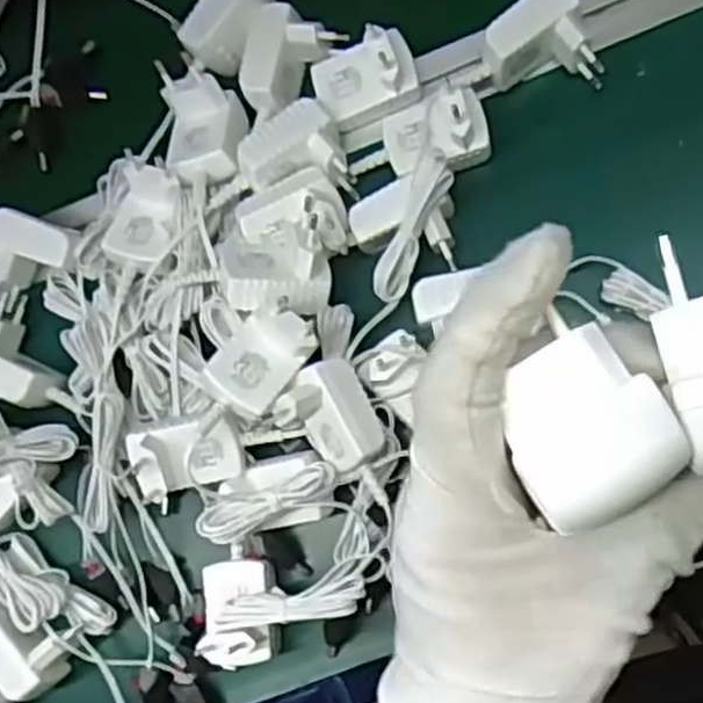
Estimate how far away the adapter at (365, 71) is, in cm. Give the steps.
Edge pixels: (319, 100), (410, 50)
Physical size ≈ 6.2 cm
Size in the image = √((410 - 319)² + (100 - 50)²) = 104 px
Focal length ≈ 850 px
Distance = focal length × physical size / size in the image = 850 × 6.2 / 104 = 50.7 cm
